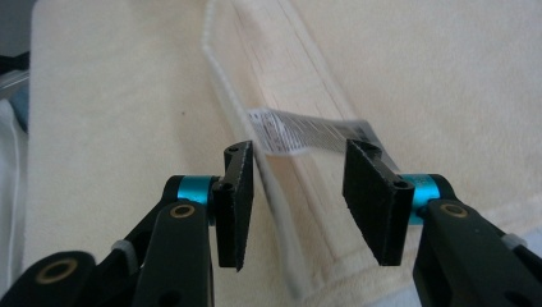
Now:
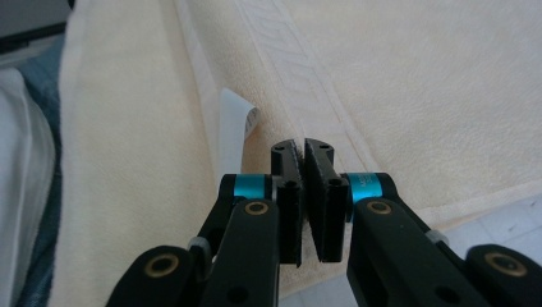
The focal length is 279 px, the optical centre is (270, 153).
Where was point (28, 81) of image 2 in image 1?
[17, 112]
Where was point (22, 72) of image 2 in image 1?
[12, 103]
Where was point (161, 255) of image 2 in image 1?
on the gripper
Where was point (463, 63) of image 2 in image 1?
[418, 61]
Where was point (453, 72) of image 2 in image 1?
[406, 73]
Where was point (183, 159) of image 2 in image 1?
[131, 192]
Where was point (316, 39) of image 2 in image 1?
[263, 49]
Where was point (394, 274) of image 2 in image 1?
on the gripper
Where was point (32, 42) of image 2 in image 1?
hidden
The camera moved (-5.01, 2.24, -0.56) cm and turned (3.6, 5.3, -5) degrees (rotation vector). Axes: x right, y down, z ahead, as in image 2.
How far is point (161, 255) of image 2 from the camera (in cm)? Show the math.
In image 1: it moves with the camera, so can't triangulate
Depth ≈ 5.5 cm
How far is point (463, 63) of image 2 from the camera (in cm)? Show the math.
In image 1: (418, 61)
Lens distortion: small
Without the rotation = (418, 61) rotated by (-3.6, -5.3, 5) degrees = (390, 95)
Disparity in x = 390 − 463 = -73 px
Pixels from centre = 390 − 270 = 120 px
Depth = (focal length × move right − pixels from centre × move ahead) ÷ disparity = (279 × (-5.01) − 120 × (-0.56)) ÷ (-73) = (-1397.79 − (-67.2)) ÷ (-73) = -1330.59 ÷ (-73) = 18.2 cm
